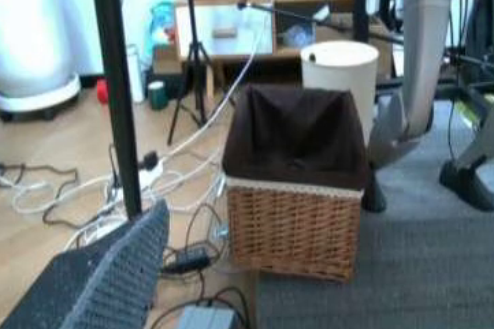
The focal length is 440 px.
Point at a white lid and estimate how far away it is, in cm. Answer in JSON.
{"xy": [333, 53], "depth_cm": 141.0}
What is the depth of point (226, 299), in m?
1.18
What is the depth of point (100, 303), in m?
0.08
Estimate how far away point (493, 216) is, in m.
1.24
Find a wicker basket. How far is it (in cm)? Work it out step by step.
Location: (290, 228)
Endpoints: (230, 223), (358, 236)
Size in the image = sqrt((358 - 230)^2 + (236 - 223)^2) = 129 px
Actual size: about 28.9 cm
Depth = focal length * actual size / size in the image = 440 * 28.9 / 129 = 98.6 cm
